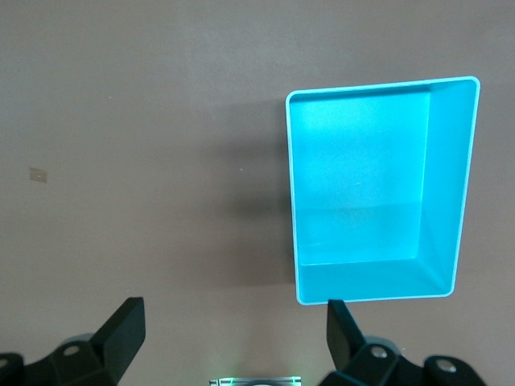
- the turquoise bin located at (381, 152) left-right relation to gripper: right
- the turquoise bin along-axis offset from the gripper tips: 35.6 cm
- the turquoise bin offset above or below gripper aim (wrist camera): up: 8.8 cm
